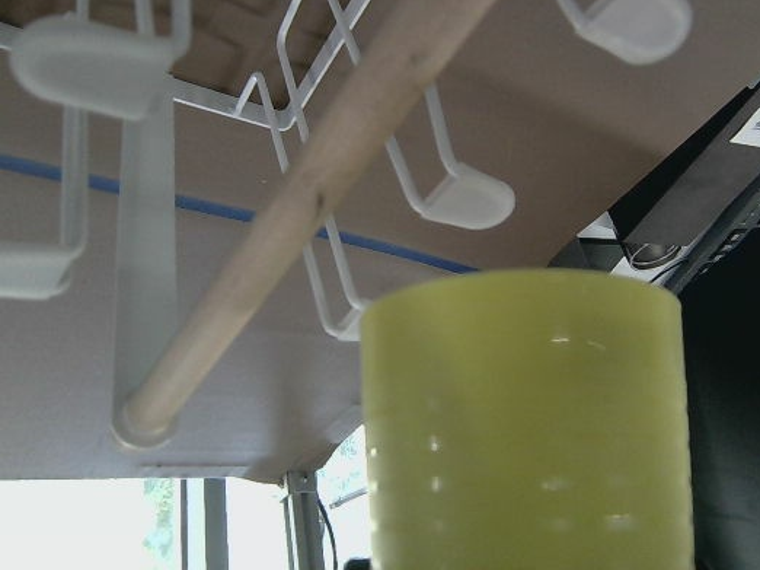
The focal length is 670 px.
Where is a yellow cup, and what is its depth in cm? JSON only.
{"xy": [526, 391], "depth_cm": 10.8}
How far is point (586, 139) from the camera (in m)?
0.423
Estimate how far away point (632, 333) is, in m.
0.117
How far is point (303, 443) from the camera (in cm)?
68.4
